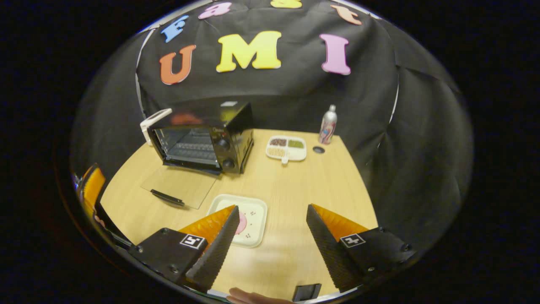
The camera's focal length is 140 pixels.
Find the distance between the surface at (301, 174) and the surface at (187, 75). 0.831 m
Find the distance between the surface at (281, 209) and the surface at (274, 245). 0.113 m
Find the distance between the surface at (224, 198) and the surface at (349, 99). 0.761 m
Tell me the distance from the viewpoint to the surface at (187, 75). 0.530 m
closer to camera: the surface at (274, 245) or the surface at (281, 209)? the surface at (274, 245)
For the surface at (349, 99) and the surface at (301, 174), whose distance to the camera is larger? the surface at (349, 99)
